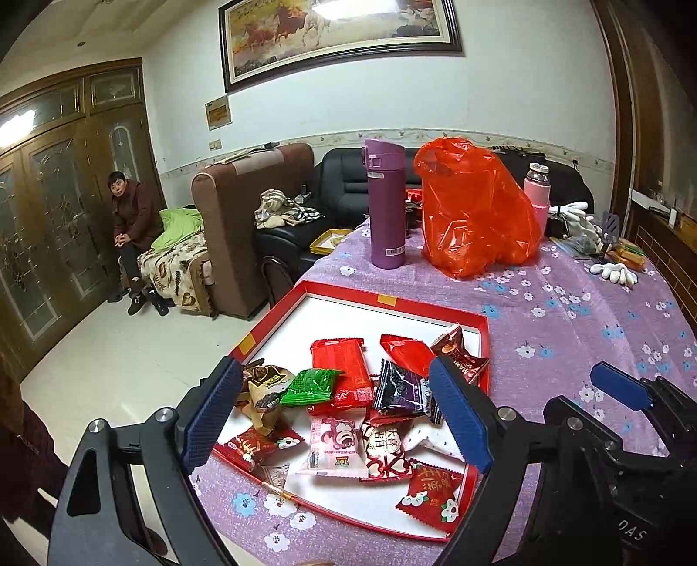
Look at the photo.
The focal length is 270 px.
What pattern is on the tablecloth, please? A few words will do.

White and blue flowers

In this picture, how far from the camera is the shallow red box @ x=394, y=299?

0.339 metres

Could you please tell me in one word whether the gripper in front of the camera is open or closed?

Open

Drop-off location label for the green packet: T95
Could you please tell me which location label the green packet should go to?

The green packet should go to location T95.

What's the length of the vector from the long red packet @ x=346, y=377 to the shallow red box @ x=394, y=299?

0.141 metres

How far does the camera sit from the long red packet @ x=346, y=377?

0.233 metres

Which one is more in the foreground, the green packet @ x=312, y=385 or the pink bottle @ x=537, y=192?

The green packet

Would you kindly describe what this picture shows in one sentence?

A gripper is held over a shallow red-edged box of colourful wrapped snacks on a purple tablecloth, in a living room where a person is sitting in the background.

